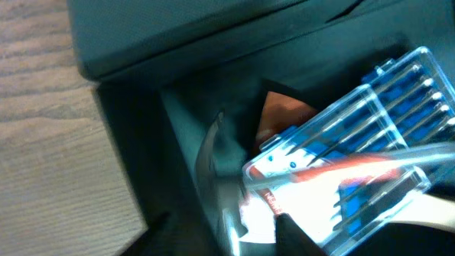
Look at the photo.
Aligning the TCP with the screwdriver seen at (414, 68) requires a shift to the right.
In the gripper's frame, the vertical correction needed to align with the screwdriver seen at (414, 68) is 1.8 inches up.
